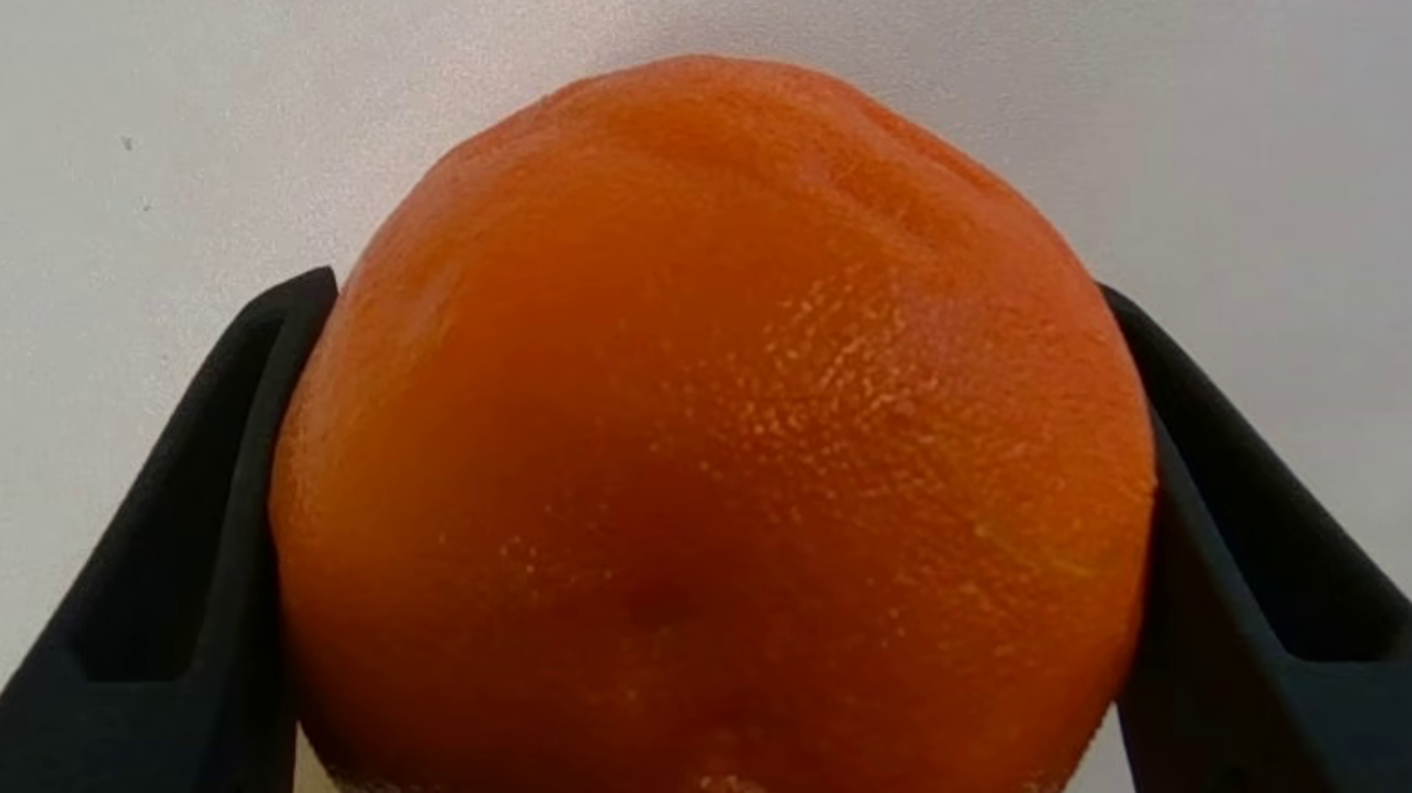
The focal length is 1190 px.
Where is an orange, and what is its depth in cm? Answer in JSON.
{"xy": [720, 478], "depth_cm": 7.1}
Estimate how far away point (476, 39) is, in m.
0.137
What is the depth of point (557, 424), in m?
0.072
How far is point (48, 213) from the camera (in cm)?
14.2
